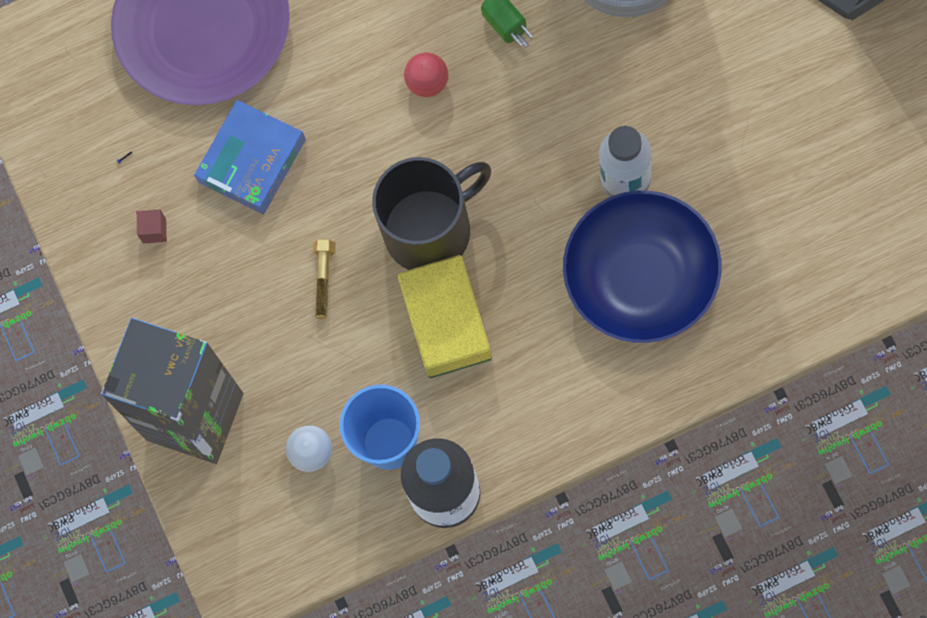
Can you tell how far the box @ [173, 390] is from the camera, in feet? 6.7 ft
Based on this photo, what's the distance between the mug @ [425, 210] and the bowl @ [642, 266], in feet? 0.7 ft
Depth to the mug @ [425, 210], please. Report lengths in feet. 7.5 ft
The box @ [173, 390] to the charger @ [505, 20], how far, in feet? 1.7 ft
For this image, determine the depth of pixel [438, 439]. Report lengths in feet. 7.0 ft
I need the actual distance from pixel [136, 396] to pixel [438, 439], not the on-screen one. Report lengths in feet. 0.9 ft
